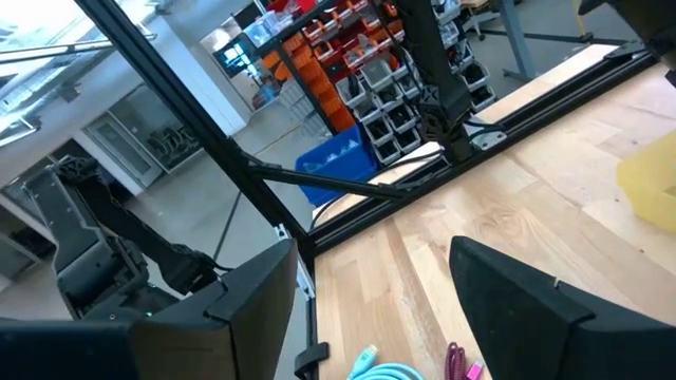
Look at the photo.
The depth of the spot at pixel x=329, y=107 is 260.1 cm.
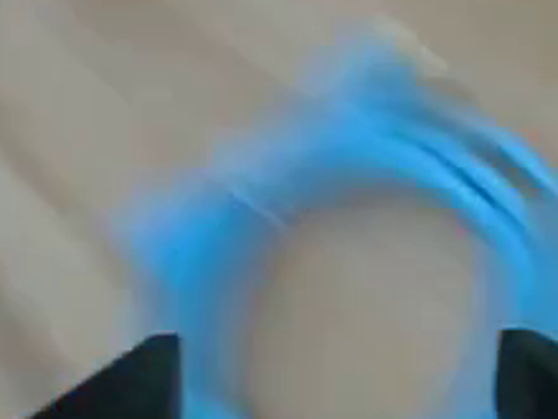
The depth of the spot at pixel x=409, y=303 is 25.0 cm.
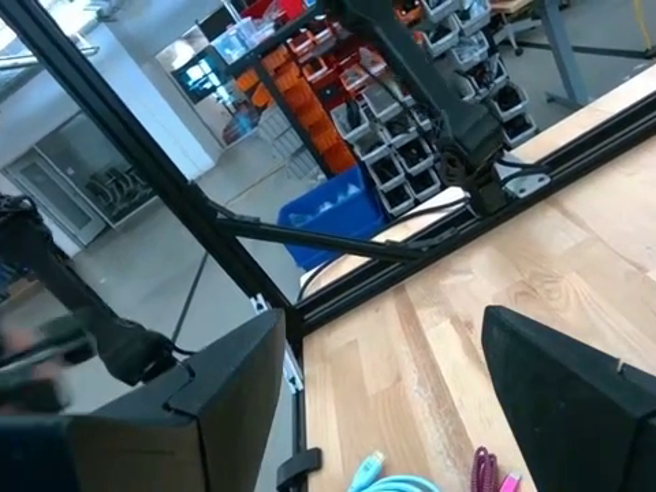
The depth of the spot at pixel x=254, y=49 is 236.2 cm.
